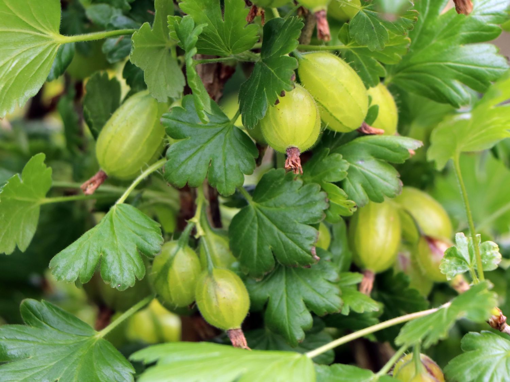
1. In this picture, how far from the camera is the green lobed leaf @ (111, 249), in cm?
around 19.2cm
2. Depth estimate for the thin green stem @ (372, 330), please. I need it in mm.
around 179mm
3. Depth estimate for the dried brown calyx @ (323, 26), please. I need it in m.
around 0.179m
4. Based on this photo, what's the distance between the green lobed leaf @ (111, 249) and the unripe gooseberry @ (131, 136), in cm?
around 3.2cm
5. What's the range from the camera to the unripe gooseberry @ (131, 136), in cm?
around 20.6cm
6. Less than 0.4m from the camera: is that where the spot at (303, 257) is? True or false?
true
